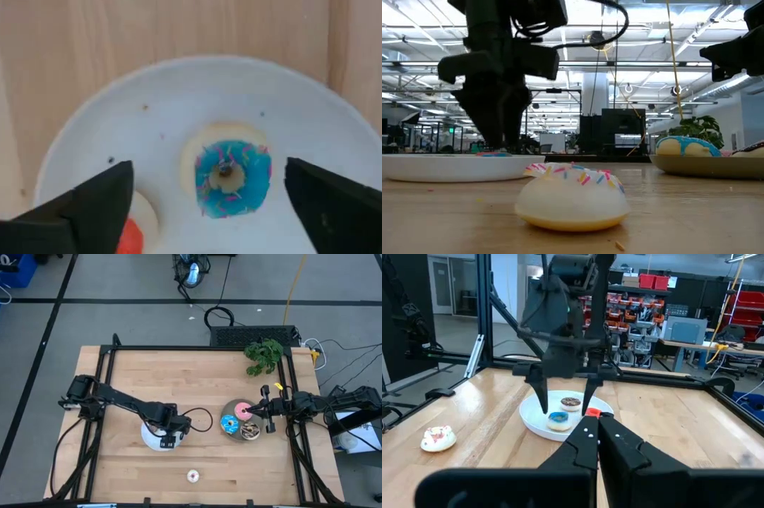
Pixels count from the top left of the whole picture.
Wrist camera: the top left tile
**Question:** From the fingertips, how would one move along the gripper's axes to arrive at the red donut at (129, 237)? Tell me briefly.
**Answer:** About 0.040 metres left, 0.046 metres down and 0.002 metres forward.

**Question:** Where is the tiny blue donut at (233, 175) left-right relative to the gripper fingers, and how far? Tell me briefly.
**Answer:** 0.014 metres right, more or less.

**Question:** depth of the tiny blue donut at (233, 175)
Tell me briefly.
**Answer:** Around 0.121 metres.

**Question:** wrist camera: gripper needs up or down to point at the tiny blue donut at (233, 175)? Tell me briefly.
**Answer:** Should be down.

